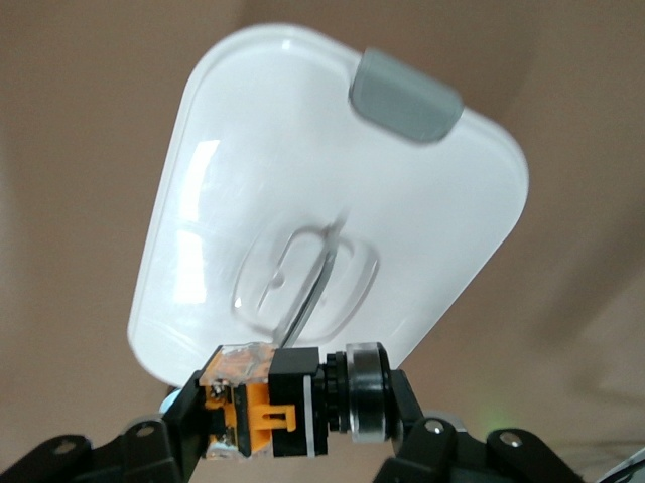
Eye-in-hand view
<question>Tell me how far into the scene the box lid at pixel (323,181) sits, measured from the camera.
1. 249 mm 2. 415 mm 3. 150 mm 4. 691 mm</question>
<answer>1</answer>
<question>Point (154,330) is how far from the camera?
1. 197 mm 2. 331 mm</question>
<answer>2</answer>
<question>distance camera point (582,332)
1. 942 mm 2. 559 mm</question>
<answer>2</answer>
